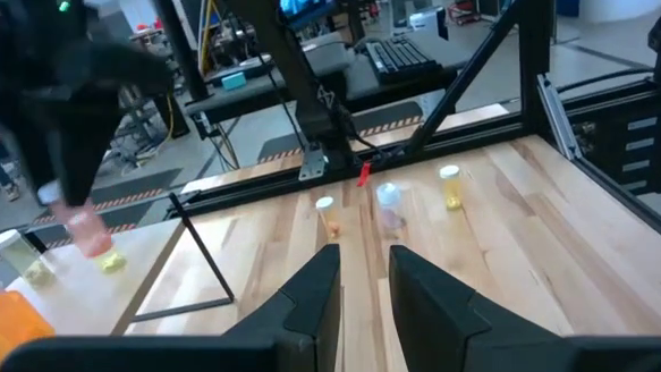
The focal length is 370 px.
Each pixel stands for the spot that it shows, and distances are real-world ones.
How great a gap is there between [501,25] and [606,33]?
3.777m

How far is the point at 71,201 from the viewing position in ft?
0.848

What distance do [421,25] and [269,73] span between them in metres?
0.922

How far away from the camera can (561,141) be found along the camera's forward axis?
0.576 meters

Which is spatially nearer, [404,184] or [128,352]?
[128,352]

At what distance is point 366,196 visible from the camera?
632 millimetres

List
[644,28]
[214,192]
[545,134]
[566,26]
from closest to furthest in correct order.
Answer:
[545,134] < [214,192] < [644,28] < [566,26]

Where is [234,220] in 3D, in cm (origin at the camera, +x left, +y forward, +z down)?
(18.2, 69.2, 6.6)

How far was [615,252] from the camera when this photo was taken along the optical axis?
0.394m

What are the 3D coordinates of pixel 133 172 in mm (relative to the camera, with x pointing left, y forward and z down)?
(2003, 3720, -131)

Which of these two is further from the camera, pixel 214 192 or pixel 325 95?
pixel 214 192

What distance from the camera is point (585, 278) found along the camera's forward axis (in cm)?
37.7

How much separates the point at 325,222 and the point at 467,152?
0.302 meters

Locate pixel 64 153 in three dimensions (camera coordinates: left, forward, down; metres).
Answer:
(0.178, 0.245, -0.022)

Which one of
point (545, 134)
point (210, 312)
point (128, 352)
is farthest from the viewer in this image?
point (545, 134)

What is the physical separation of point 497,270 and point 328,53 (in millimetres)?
852

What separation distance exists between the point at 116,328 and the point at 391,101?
0.803 meters

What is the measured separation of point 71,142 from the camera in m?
0.247

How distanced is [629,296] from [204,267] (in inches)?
21.68

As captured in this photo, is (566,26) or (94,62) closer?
(94,62)

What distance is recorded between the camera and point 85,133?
0.254 metres

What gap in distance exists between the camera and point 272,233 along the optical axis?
621 millimetres

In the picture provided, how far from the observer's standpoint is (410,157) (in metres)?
0.683
